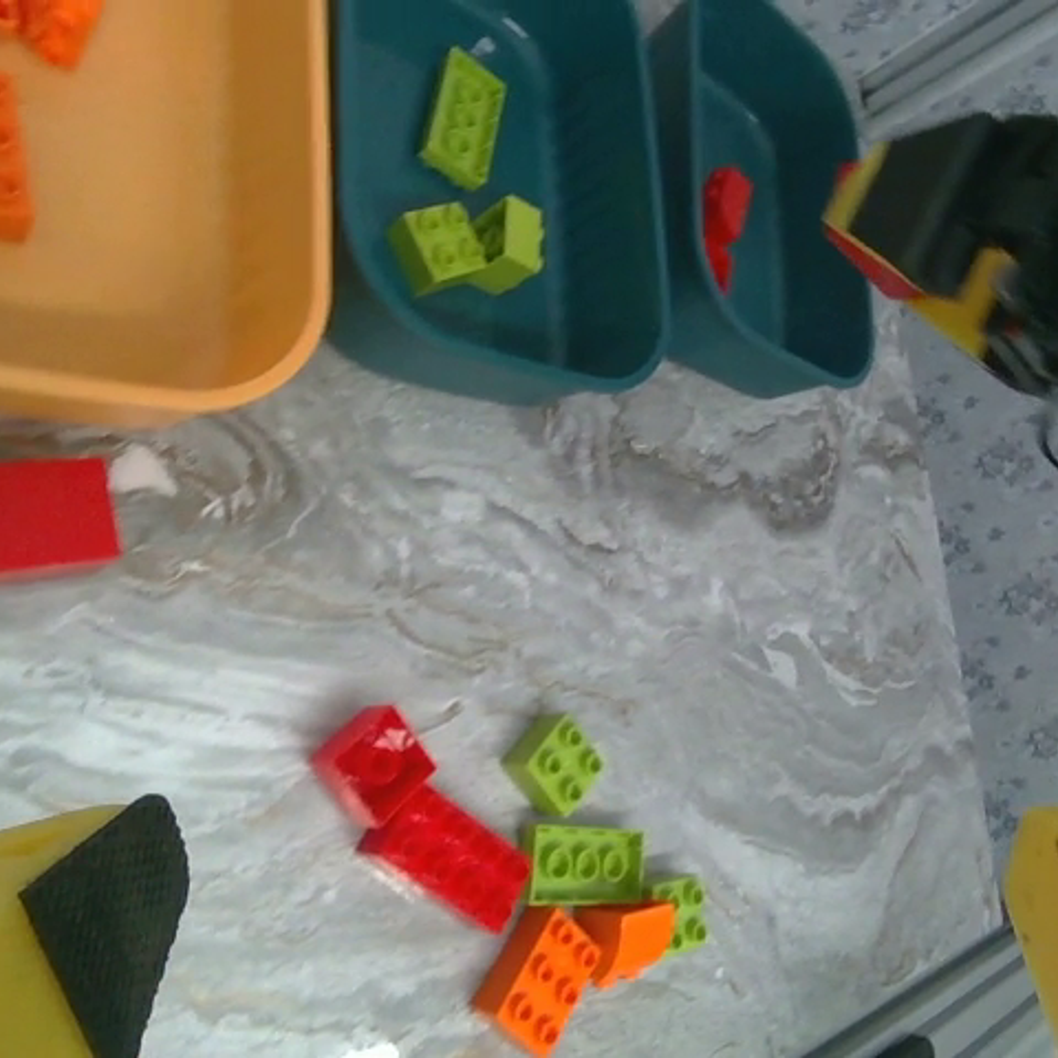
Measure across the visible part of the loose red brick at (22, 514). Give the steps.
Actual size ≈ 3.3 cm
Edges: (15, 461), (31, 574)
Size in pixels = √((31 - 15)² + (574 - 461)²) = 114 px
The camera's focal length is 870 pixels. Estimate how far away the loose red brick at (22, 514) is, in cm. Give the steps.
Depth = focal length · actual size / size in pixels = 870 · 3.3 / 114 = 25.2 cm
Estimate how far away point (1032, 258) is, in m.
0.290
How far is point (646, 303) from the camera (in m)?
0.415
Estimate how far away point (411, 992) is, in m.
0.325
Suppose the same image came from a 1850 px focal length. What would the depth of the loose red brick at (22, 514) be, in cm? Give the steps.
Depth = focal length · actual size / size in pixels = 1850 · 3.3 / 114 = 53.6 cm
